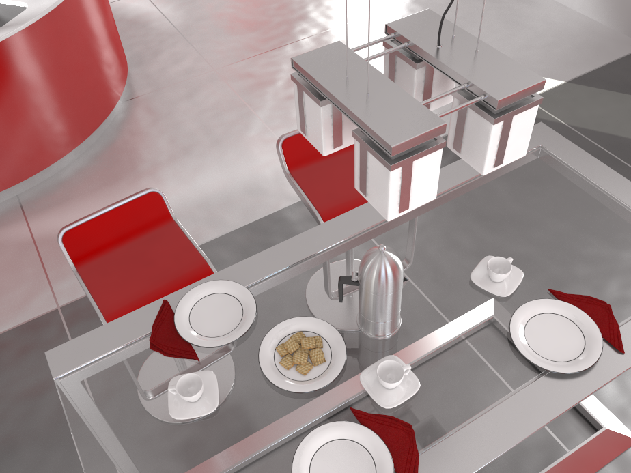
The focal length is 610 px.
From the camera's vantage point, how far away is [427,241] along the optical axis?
1723mm

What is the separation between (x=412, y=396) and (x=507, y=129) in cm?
68

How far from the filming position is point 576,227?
1732 mm

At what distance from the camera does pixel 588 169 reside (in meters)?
1.90

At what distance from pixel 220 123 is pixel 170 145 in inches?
13.8

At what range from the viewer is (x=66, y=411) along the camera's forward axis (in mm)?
1414

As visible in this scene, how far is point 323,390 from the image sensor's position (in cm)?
142

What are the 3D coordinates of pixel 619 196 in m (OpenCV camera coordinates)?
(0.90, -0.12, 1.81)

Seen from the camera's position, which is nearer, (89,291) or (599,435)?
(89,291)

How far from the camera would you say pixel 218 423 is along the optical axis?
138 centimetres

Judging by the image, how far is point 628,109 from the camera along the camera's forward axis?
3.72 metres

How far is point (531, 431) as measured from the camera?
133 cm

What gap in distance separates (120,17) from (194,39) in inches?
31.0

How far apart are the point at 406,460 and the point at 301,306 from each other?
476 mm

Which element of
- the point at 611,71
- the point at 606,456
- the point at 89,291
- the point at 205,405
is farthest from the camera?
the point at 611,71

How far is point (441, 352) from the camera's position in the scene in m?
1.47

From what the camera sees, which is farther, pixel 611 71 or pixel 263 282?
pixel 611 71

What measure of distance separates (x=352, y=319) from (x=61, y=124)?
258cm

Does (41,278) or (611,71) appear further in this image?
(611,71)

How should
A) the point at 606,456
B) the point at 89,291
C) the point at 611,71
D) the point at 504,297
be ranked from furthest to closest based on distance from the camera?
the point at 611,71 → the point at 606,456 → the point at 89,291 → the point at 504,297

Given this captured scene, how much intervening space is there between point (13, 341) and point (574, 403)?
2421mm

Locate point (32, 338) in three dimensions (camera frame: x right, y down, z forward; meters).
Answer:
(-1.31, 0.47, 2.78)

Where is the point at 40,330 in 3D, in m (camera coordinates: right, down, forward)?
(-1.28, 0.44, 2.81)
